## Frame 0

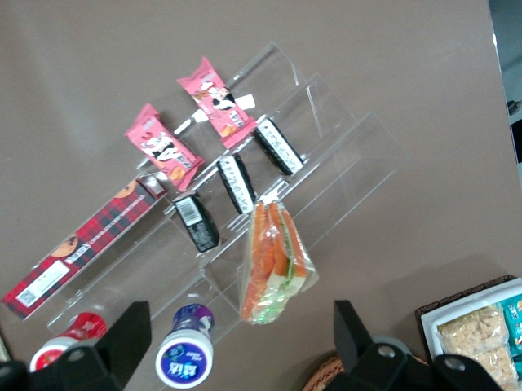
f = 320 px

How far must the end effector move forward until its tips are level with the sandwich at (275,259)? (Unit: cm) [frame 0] 13.8 cm
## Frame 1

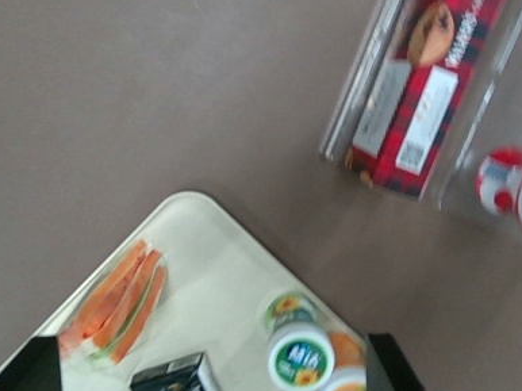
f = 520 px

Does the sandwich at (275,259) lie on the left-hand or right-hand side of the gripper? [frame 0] right
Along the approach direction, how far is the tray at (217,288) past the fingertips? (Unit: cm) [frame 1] 33.1 cm
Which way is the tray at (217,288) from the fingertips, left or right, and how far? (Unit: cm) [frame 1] left 2.4 cm
